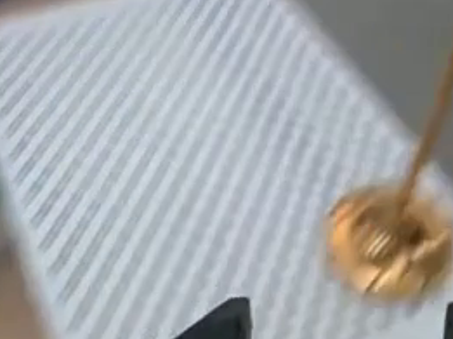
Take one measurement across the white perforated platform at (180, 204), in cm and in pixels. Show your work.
True size ≈ 21.9 cm
Edge pixels: (34, 281), (380, 101)
Size in pixels = √((380 - 34)² + (281 - 101)²) = 390 px
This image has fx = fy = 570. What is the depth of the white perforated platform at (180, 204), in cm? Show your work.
Depth = focal length · true size / size in pixels = 570 · 21.9 / 390 = 32.0 cm
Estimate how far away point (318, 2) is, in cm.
200.8
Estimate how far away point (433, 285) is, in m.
0.277
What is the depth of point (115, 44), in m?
0.361
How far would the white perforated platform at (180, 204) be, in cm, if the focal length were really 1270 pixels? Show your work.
Depth = focal length · true size / size in pixels = 1270 · 21.9 / 390 = 71.3 cm
